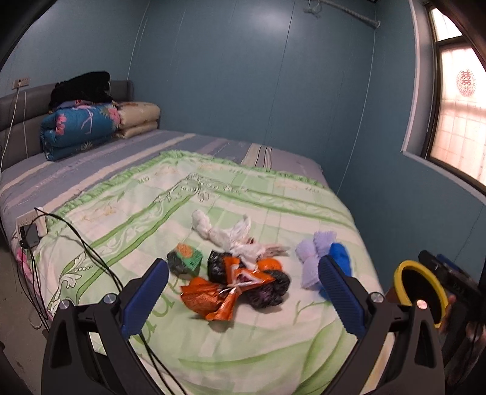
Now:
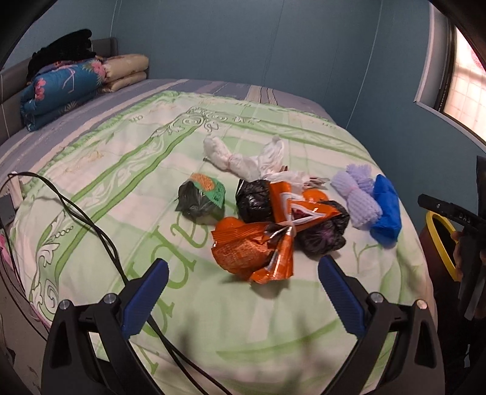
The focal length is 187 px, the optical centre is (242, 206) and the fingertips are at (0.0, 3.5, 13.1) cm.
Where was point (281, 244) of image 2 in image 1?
[226, 298]
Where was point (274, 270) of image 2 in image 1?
[218, 314]
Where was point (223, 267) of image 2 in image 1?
[189, 308]
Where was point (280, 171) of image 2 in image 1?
[246, 243]
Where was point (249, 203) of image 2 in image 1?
[212, 269]
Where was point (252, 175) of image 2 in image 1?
[225, 244]
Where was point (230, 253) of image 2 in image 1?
[192, 299]
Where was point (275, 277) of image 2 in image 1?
[218, 318]
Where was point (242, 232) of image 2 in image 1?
[200, 288]
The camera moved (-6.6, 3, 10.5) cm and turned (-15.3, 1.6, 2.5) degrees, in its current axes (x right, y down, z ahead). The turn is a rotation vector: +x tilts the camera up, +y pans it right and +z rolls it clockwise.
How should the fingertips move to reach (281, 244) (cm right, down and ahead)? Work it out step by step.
Match in image 1: (226, 298)
Lens distortion: small
With the camera's turn undone = (226, 298) rotated by (15.3, -1.6, -2.5) degrees = (225, 243)
Disparity in x = 225 - 281 = -56 px
Pixels from centre = 225 - 242 = -17 px
Depth = (focal length * move right - pixels from centre * move ahead) / disparity = (187 * (-6.6) - (-17) * 10.5) / (-56) = (-1234.2 - (-178.5)) / (-56) = -1055.7 / (-56) = 18.9 cm
Right of the camera ~ 4.0 cm
Down from the camera ~ 4.0 cm
From the fingertips = (right, down, depth) - fingertips = (4.0, 4.0, 18.9) - (0.0, 3.5, 13.1) = (4.0, 0.5, 5.8) cm
Between the fingers? no
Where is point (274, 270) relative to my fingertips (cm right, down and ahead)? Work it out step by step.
Match in image 1: (218, 314)
Lens distortion: too large to triangulate
Depth by eye ~ 16.4 cm
Right of the camera ~ 2.9 cm
Down from the camera ~ 6.0 cm
From the fingertips = (right, down, depth) - fingertips = (2.9, 6.0, 16.4) - (0.0, 3.5, 13.1) = (2.9, 2.5, 3.3) cm
Between the fingers? no
